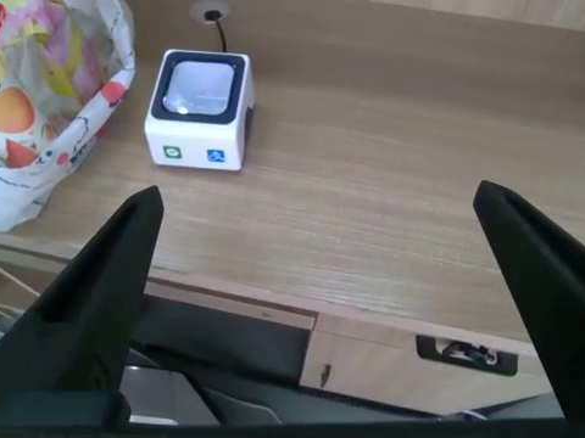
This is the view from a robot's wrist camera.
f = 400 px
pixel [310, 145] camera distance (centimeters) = 45.2
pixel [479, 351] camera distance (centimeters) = 40.6
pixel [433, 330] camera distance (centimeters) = 36.8
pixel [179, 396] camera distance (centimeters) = 95.7
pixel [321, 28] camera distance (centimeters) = 56.5
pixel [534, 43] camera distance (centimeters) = 57.1
